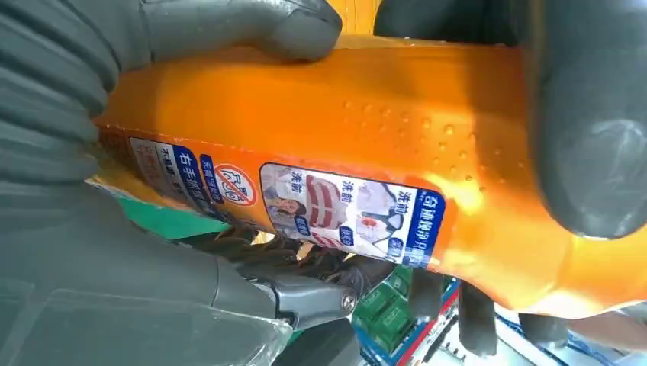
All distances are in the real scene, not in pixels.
- spatial distance point (164, 220) to point (442, 181): 28.6 centimetres.
- estimated depth of point (346, 165): 9.3 centimetres.
- point (201, 130) distance from viewpoint: 10.8 centimetres.
- point (164, 220) vs point (304, 138) depth delta: 20.8 centimetres.
- point (255, 127) distance from lens: 10.3 centimetres.
